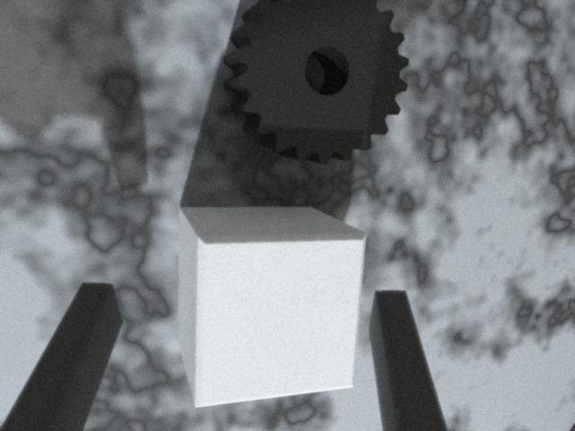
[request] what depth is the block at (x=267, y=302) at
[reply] 11.1 cm
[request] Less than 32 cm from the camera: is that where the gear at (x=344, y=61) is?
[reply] Yes
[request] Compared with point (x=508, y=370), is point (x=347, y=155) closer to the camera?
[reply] Yes
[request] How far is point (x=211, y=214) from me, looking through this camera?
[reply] 13.1 cm
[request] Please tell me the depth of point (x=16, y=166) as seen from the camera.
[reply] 12.6 cm
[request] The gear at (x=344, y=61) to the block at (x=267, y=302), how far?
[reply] 6.6 cm
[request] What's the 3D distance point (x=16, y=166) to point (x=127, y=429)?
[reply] 8.1 cm
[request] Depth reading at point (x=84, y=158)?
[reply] 13.0 cm
